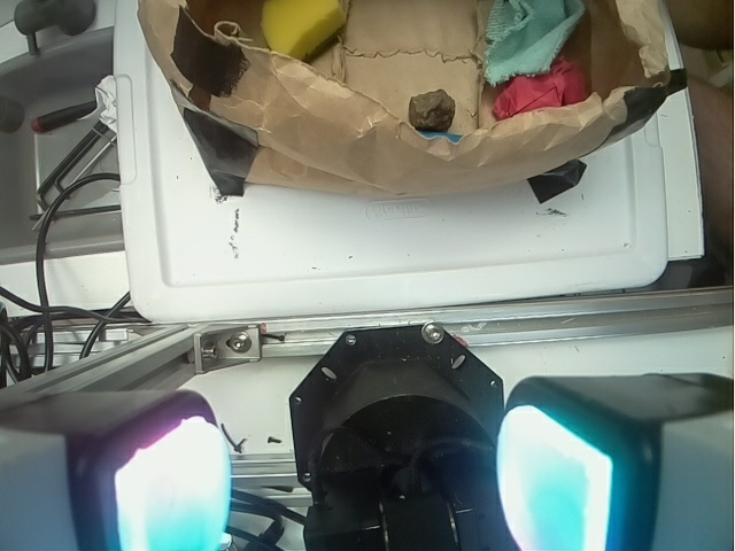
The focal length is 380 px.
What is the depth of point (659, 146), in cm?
27.4
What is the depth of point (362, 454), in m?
0.20
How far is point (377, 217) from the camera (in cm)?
28.8
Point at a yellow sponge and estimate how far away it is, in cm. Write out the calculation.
Pixel: (296, 25)
Opposite edges: (263, 29), (338, 29)
Size in pixels = 338 - 263 = 75 px
Physical size ≈ 5.1 cm
Distance from the camera = focal length * physical size / size in pixels = 380 * 5.1 / 75 = 25.8 cm
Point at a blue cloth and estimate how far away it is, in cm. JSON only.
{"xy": [526, 35], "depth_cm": 24.8}
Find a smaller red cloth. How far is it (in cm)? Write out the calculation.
Pixel: (557, 88)
Opposite edges: (499, 95), (584, 76)
Size in pixels = sqrt((584 - 499)^2 + (95 - 76)^2) = 87 px
Physical size ≈ 5.6 cm
Distance from the camera = focal length * physical size / size in pixels = 380 * 5.6 / 87 = 24.5 cm
